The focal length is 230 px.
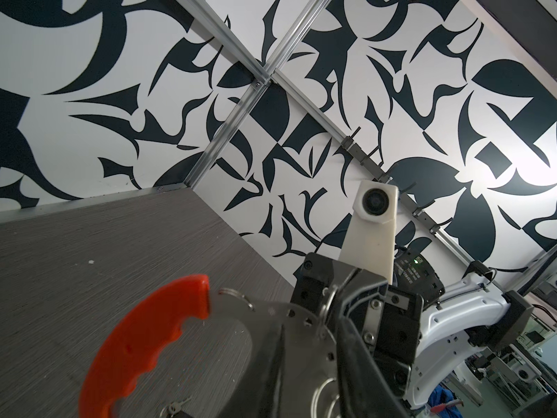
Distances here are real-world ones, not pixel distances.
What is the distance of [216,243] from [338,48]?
656 millimetres

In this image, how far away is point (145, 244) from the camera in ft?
1.76

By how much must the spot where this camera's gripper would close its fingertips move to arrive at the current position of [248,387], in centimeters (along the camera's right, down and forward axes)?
(-2.0, -0.4, -3.1)

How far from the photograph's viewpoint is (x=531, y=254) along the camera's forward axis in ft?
2.13

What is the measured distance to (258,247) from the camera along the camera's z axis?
0.88m

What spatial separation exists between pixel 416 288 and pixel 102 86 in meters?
0.53

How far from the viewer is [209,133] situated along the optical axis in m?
0.77

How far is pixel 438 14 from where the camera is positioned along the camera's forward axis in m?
0.60

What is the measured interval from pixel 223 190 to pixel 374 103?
574 millimetres

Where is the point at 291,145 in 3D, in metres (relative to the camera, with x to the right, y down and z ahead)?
(0.047, -0.200, 0.773)

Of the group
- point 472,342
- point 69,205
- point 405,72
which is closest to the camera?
point 472,342

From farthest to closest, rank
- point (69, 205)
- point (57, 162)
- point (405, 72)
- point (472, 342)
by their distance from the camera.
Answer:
point (405, 72), point (69, 205), point (57, 162), point (472, 342)

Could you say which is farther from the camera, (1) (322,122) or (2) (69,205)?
(1) (322,122)

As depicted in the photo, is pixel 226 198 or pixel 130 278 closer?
pixel 130 278

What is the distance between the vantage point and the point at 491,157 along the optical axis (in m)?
0.63

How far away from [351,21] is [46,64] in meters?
0.70

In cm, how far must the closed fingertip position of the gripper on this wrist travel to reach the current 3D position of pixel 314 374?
2.0

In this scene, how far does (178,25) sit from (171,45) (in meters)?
0.03

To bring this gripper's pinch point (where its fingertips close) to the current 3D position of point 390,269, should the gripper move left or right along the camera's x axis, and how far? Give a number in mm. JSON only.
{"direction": "right", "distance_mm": 85}

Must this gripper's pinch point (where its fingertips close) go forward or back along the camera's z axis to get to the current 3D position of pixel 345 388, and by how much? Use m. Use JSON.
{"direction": "back", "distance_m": 0.027}

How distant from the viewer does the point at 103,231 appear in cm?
49.5

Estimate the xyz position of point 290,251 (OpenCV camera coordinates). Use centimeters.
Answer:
(5.1, 13.9, 84.6)

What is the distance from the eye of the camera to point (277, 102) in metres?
0.76

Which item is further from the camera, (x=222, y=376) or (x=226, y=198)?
(x=226, y=198)

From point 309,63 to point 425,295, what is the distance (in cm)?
70.6

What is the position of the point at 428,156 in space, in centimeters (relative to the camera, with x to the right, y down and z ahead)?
(47.3, -15.5, 67.3)

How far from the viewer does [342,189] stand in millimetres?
759
